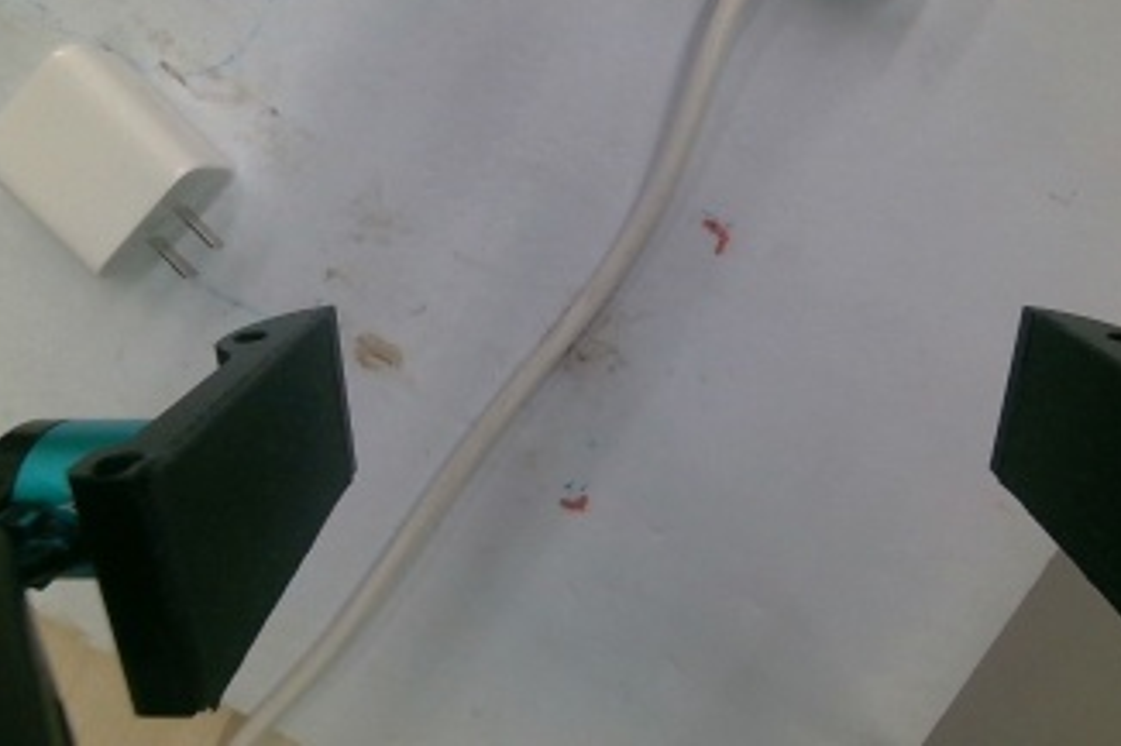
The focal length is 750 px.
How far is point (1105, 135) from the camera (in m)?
0.217
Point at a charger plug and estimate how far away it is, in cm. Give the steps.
Location: (98, 177)
Opposite edges: (44, 221), (164, 93)
Apparent size = sqrt((164 - 44)**2 + (221 - 93)**2) = 175 px
Physical size ~ 5.1 cm
Depth = focal length * physical size / apparent size = 750 * 5.1 / 175 = 21.9 cm
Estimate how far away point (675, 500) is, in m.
0.243
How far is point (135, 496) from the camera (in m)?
0.062
